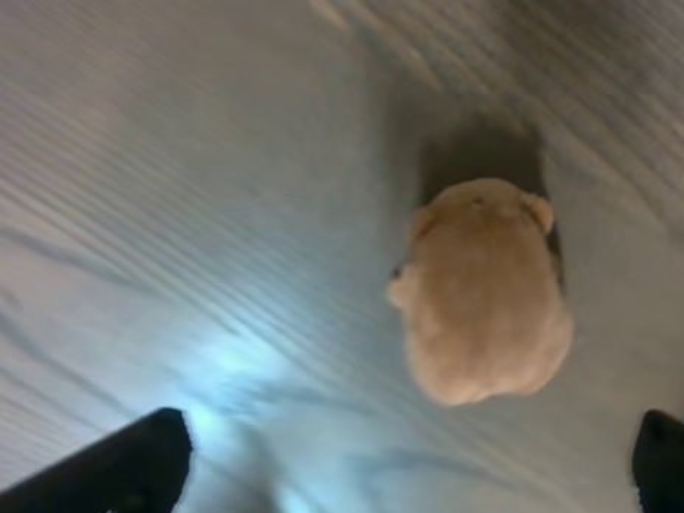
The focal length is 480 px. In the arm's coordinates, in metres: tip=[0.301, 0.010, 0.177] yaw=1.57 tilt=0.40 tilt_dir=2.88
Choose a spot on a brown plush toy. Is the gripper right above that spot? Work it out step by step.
Brown plush toy: pixel (475, 294)
Where the gripper would land: (368, 299)
Gap right in the image ≈ 0.042 m
Gap up in the image ≈ 0.015 m
Image right, in the arm's axes = (cos(yaw), sin(yaw)) = (cos(1.57), sin(1.57)) = (0.001, 1.000)
Image up, in the arm's axes = (-sin(yaw), cos(yaw)) = (-1.000, 0.001)
Move = gap right * image right + gap up * image up = 0.042 * (0.001, 1.000) + 0.015 * (-1.000, 0.001) = (-0.015, 0.042) m
Target = tip + move = (0.301, 0.010) + (-0.015, 0.042) = (0.286, 0.052) m
Distance to move = sqrt((-0.015)^2 + 0.042^2) = 0.045 m
Lined up (within 0.02 m)? 0.045 >= 0.02, so no
